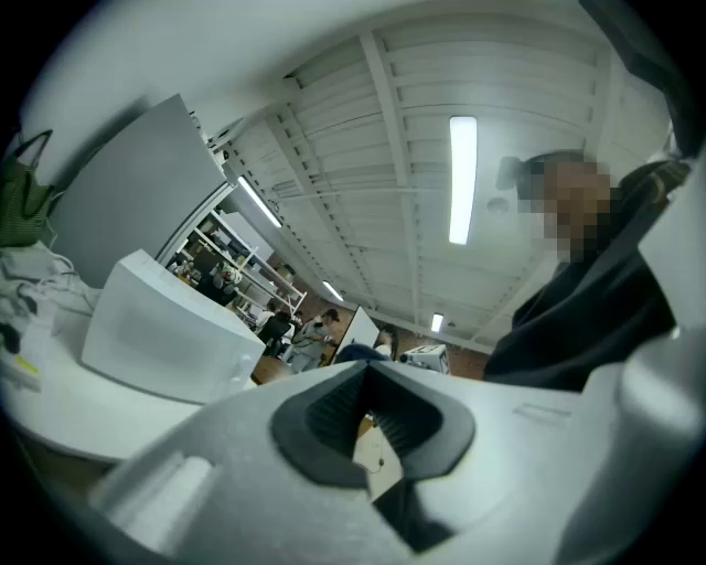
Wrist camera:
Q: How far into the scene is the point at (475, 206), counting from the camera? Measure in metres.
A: 1.48 m.
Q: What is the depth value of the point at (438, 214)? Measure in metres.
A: 1.81 m.
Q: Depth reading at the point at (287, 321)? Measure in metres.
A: 2.76 m.
